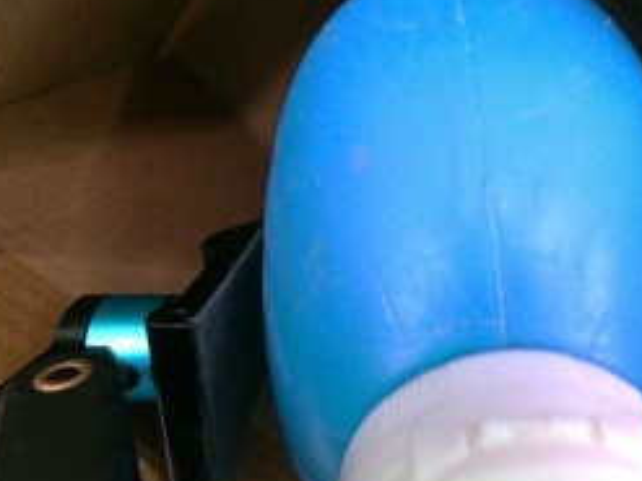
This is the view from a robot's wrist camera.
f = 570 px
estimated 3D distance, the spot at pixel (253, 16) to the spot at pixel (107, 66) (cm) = 6
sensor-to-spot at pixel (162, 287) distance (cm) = 11
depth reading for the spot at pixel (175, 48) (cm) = 20
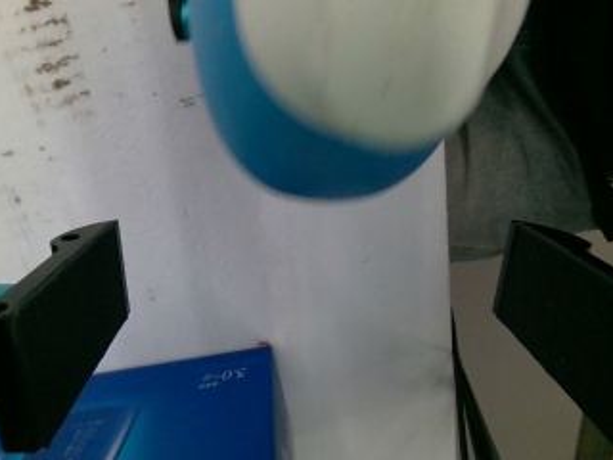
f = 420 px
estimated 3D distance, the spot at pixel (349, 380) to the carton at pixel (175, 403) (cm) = 15
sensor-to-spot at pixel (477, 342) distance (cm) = 116
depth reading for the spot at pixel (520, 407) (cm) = 125
